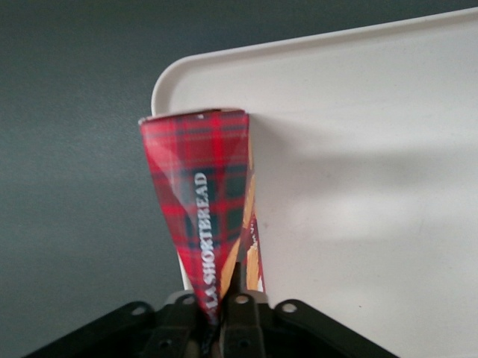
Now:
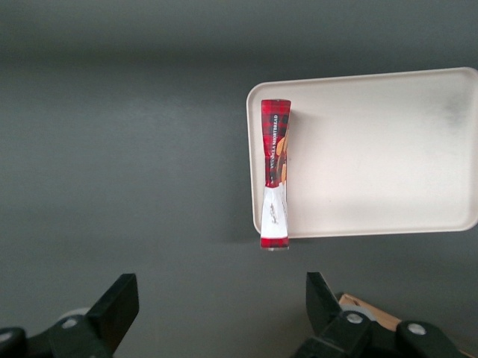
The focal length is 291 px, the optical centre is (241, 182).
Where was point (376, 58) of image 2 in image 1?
out of view
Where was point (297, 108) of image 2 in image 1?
[271, 112]
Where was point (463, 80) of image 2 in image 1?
out of view
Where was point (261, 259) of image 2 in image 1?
out of view
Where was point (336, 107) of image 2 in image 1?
[361, 100]
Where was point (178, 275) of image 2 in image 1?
out of view
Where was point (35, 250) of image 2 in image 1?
out of view
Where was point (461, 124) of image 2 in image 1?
out of view
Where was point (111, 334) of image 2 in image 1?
on the gripper
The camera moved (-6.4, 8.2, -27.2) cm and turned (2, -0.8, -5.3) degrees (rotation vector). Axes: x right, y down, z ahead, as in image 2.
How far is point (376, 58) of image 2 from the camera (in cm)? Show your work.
Same point in image 1: out of view, so can't triangulate
Estimated depth ≈ 46.2 cm
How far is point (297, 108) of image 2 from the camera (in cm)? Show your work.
Same point in image 1: (271, 112)
Lens distortion: small
With the camera's turn undone = (271, 112) rotated by (-2, 0.8, 5.3) degrees = (281, 126)
Shift in y = 126 - 108 = 18 px
Pixels from centre = 126 - 182 = -56 px
Depth = (focal length × move down - pixels from centre × move ahead) / shift = (291 × 8.2 - (-56) × (-27.2)) / 18 = (2386.2 - 1523.2) / 18 = 863 / 18 = 47.9 cm
